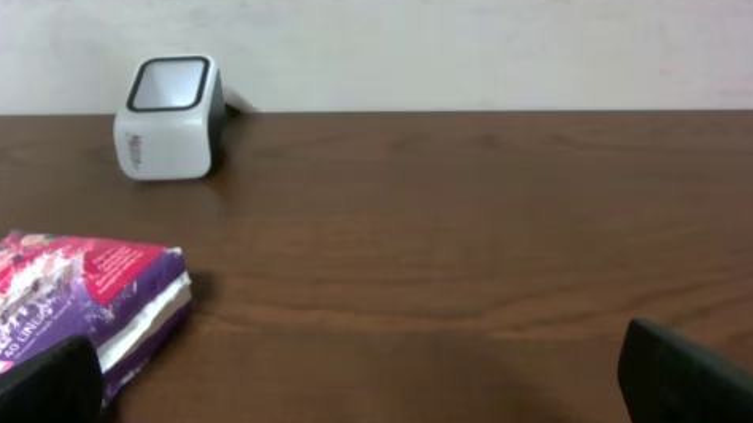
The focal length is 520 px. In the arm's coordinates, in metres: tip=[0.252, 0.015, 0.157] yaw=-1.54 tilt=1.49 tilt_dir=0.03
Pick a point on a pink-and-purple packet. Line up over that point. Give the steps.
Pink-and-purple packet: pixel (56, 287)
Going straight down, the gripper lands: below the picture
Offset right in the picture ~ -0.164 m
Offset up in the picture ~ 0.148 m
Picture right, in the arm's axes = (cos(yaw), sin(yaw)) = (cos(-1.54), sin(-1.54)) = (0.031, -1.000)
Picture up, in the arm's axes = (-sin(yaw), cos(yaw)) = (1.000, 0.031)
Move = offset right * picture right + offset up * picture up = -0.164 * (0.031, -1.000) + 0.148 * (1.000, 0.031) = (0.143, 0.169) m
New position = tip + move = (0.252, 0.015) + (0.143, 0.169) = (0.395, 0.184) m
Distance to move = sqrt(0.143**2 + 0.169**2) = 0.221 m
Lined up before moving (within 0.02 m)? 0.221 >= 0.02, so no
